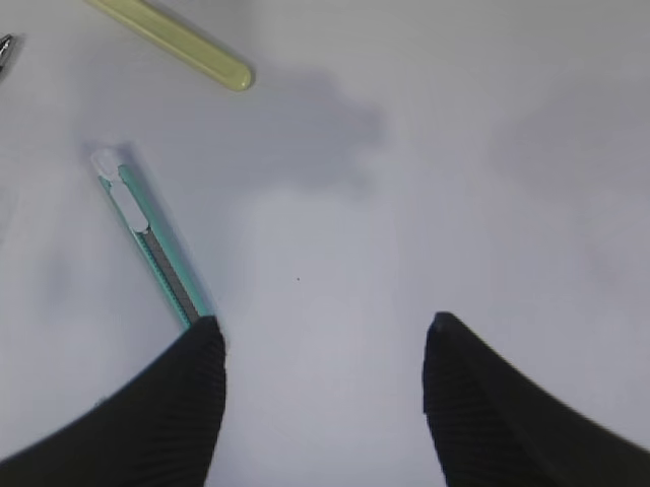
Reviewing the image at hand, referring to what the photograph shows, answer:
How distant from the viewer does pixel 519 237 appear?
292mm

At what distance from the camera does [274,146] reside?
0.920ft

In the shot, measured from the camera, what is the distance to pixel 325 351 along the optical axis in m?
0.288

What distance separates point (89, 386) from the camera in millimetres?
279

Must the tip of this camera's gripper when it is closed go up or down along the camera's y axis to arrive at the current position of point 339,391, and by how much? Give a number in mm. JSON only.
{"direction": "down", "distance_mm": 72}

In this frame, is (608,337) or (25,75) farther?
(608,337)

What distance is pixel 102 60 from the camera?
0.892ft

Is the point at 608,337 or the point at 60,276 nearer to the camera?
the point at 60,276

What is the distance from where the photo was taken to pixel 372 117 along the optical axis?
0.929 feet

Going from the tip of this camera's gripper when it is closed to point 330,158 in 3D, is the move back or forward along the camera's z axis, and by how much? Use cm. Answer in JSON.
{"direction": "forward", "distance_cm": 16.2}

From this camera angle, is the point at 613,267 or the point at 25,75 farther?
the point at 613,267

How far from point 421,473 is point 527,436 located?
0.255m

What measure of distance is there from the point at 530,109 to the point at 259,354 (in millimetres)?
210

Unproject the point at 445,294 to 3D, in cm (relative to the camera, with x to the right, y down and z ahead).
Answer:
(6.9, 4.2, 29.1)

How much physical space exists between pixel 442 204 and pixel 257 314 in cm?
12.3

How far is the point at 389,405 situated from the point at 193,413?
8.68 inches

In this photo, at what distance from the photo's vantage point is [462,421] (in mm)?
93

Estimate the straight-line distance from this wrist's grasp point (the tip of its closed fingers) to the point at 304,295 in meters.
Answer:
0.165

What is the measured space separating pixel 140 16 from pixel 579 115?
250 millimetres

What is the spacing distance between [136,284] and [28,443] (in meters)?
0.107

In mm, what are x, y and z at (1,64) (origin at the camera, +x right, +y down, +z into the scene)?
(-170, -83, 263)

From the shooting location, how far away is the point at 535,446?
0.067 m

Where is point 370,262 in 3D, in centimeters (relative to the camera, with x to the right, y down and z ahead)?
(2.5, 2.3, 28.7)

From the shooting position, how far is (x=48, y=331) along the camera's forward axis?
277 mm

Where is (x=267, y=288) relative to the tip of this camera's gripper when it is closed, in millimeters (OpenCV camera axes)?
(-32, 12, 163)
